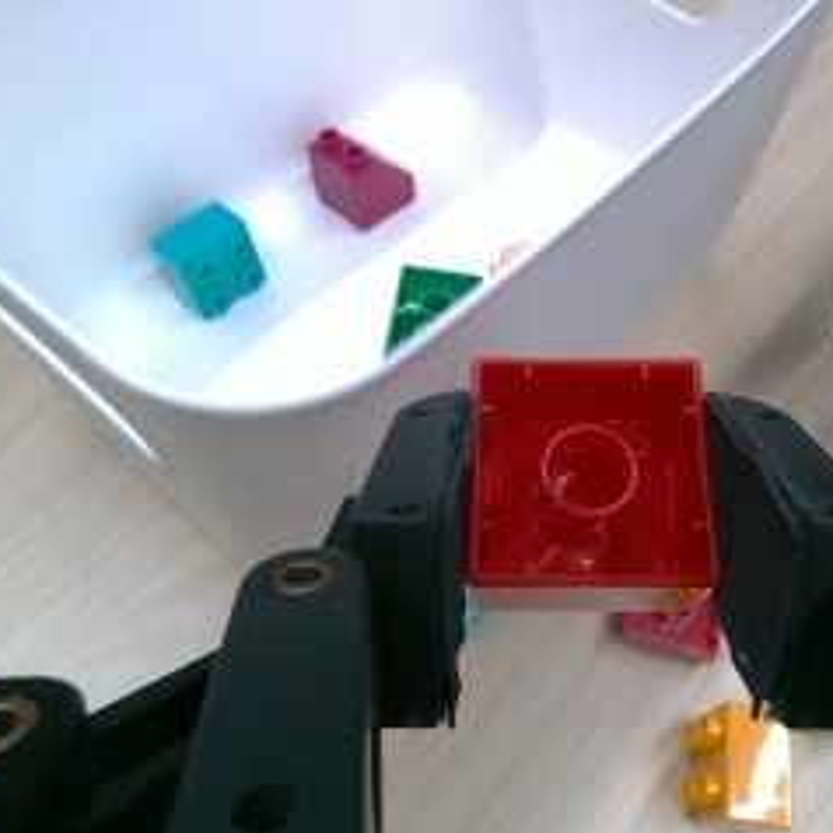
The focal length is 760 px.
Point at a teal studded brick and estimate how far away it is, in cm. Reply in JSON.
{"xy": [208, 253], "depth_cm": 28.3}
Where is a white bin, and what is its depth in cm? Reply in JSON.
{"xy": [47, 120], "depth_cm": 23.5}
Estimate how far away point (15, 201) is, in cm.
23.5
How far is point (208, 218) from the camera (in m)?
0.289
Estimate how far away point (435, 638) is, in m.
0.075
